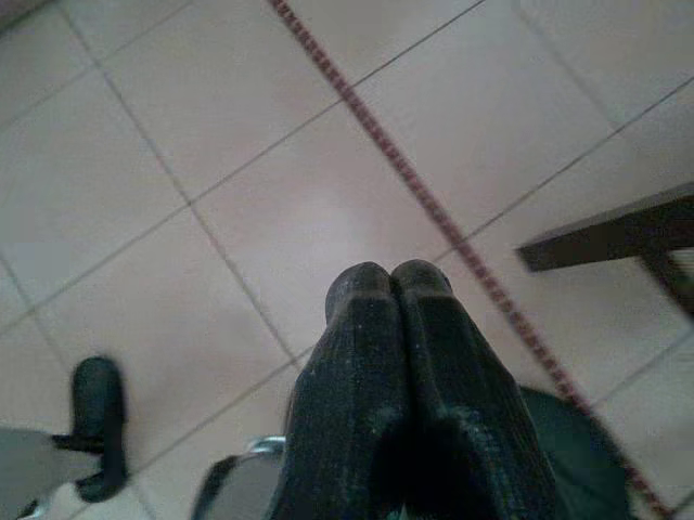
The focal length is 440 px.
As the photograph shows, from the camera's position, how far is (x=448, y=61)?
70.0 centimetres

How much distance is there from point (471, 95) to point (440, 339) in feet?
2.318

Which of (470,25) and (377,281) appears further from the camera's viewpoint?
(470,25)

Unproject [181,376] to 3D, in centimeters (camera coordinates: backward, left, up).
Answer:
(-65.8, 24.9, -18.9)

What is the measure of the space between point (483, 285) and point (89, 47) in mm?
753

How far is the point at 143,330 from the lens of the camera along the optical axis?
66.7 cm

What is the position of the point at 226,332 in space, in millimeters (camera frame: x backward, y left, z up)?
(-662, 182, -122)

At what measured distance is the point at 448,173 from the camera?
679 millimetres

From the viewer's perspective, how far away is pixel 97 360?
0.650 metres

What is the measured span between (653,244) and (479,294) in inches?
11.34

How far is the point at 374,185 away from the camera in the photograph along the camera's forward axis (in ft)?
2.240

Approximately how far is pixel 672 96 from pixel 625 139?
0.110m

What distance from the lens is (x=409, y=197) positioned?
0.679 metres

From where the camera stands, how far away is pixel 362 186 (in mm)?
683

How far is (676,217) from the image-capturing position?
1.143 ft

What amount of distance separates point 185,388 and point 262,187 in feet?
1.082

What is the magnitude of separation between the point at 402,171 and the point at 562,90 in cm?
29.3

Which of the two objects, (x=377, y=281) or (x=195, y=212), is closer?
(x=377, y=281)

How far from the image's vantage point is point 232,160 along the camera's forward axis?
27.28 inches

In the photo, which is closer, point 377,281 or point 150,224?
point 377,281

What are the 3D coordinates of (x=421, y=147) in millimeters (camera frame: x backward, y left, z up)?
(-685, -120, 166)
